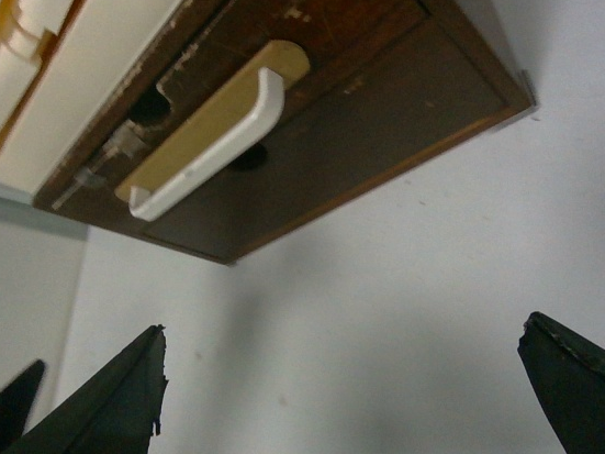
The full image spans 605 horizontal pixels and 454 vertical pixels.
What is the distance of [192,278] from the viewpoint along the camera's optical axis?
0.557 meters

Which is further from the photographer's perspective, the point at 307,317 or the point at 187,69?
the point at 307,317

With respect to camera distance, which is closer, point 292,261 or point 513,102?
point 513,102

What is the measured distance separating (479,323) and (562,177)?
4.18 inches

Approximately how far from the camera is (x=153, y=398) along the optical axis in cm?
9.1

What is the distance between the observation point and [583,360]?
82 mm

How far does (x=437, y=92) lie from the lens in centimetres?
28.0

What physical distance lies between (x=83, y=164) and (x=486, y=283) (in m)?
0.298

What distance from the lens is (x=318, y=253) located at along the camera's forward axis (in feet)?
1.337

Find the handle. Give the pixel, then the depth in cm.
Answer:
(216, 157), 26.8 cm

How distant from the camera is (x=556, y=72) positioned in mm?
300

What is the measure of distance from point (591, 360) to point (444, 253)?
243 mm

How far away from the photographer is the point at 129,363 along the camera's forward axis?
0.082m

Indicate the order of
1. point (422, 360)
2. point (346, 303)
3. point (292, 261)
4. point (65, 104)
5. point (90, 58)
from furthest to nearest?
point (292, 261), point (346, 303), point (422, 360), point (65, 104), point (90, 58)

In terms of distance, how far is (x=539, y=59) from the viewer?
1.020 feet

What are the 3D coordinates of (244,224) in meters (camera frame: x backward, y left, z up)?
(-0.420, 0.056, 0.002)

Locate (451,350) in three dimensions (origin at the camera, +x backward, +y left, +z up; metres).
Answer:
(-0.296, -0.100, -0.083)

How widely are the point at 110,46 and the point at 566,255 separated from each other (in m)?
0.288
